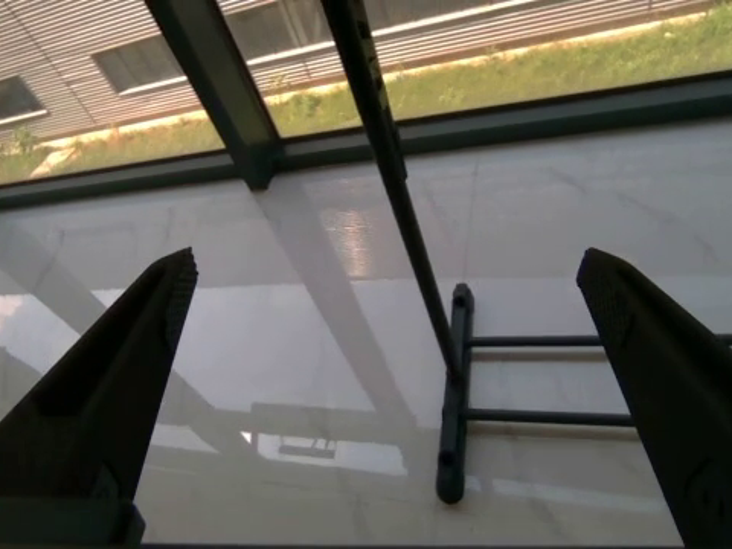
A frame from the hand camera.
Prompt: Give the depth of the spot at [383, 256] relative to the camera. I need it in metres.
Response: 1.115m.

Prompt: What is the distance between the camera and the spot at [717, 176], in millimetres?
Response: 1014mm.

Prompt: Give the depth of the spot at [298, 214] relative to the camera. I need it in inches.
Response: 51.0in.

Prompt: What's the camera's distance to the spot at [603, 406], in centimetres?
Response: 77.7cm.

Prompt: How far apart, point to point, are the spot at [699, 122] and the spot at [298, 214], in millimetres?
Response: 935mm.

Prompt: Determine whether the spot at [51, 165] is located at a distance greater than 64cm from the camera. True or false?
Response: True.

